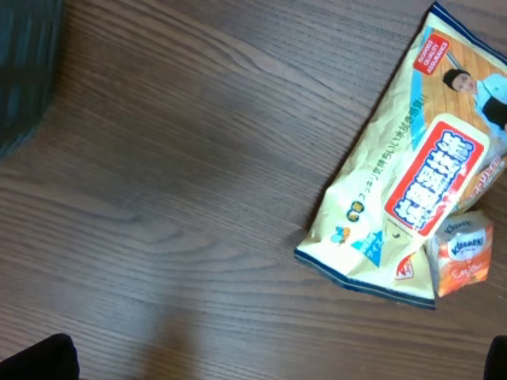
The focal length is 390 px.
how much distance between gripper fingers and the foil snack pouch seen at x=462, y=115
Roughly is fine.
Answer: approx. 12 in
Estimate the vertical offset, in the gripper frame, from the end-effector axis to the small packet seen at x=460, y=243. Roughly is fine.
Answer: down by 4 in
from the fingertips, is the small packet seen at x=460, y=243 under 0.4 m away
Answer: yes
